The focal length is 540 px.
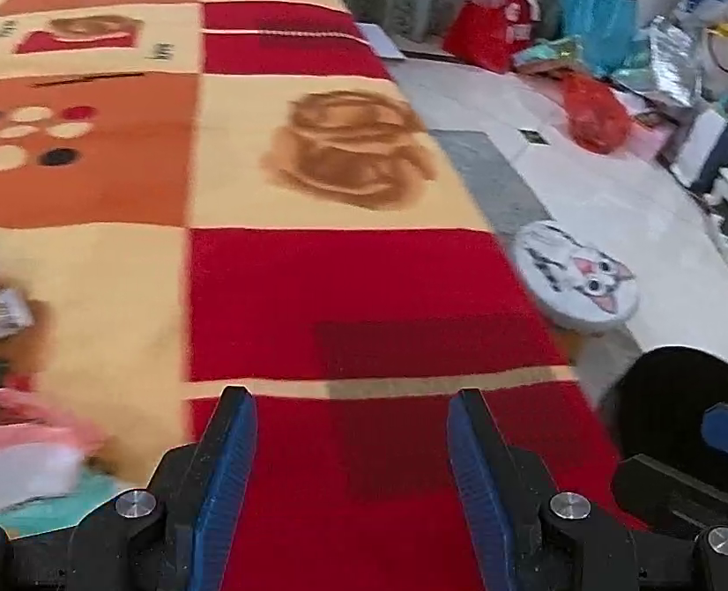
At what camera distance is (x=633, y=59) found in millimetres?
1837

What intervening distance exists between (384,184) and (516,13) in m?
1.922

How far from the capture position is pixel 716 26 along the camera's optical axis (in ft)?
5.137

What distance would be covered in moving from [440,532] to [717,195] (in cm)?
185.9

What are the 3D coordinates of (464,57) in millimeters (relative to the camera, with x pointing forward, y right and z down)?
(2075, 423, -981)

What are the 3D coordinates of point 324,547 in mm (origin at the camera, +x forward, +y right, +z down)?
(226, -17, 114)

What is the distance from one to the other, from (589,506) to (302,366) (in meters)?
0.227

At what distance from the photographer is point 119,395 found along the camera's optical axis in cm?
25.7

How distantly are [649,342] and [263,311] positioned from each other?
106.7 centimetres

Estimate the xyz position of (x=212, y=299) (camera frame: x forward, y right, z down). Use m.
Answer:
(0.315, -0.090, 0.003)

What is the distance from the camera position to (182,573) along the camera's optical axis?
6.9 centimetres

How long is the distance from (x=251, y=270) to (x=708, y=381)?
373 mm

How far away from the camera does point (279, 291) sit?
331 mm

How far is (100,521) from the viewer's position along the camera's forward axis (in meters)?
0.073

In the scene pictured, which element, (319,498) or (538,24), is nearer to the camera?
(319,498)

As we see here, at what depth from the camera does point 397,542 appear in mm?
235

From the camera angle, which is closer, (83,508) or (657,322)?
(83,508)

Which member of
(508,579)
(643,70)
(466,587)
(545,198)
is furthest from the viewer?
(643,70)

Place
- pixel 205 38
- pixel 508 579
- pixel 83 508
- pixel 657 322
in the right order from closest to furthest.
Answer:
pixel 508 579 → pixel 83 508 → pixel 205 38 → pixel 657 322

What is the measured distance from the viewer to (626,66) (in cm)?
187.8

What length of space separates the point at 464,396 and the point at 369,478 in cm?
15.5

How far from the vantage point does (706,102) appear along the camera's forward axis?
165.0 centimetres

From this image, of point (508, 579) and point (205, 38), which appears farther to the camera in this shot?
point (205, 38)
